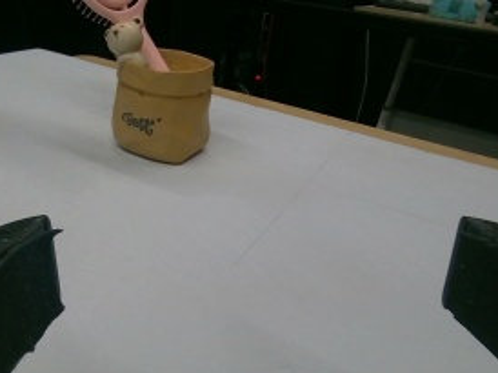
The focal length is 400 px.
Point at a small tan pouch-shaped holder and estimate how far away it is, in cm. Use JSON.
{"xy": [160, 122], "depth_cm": 31.0}
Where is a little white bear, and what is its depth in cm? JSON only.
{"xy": [122, 37], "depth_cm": 29.3}
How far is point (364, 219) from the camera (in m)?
0.28
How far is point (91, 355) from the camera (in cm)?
17.2
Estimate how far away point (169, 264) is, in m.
0.23
